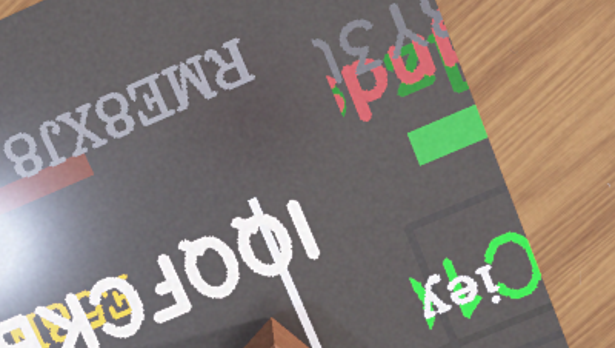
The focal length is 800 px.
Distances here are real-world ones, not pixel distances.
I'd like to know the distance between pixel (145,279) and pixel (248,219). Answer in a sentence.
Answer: It comes to 4.8 centimetres.
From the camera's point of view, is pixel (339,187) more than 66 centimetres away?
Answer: No
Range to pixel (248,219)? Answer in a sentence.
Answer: I'd estimate 31.8 centimetres.
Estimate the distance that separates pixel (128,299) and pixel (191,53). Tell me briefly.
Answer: Around 10.2 centimetres.
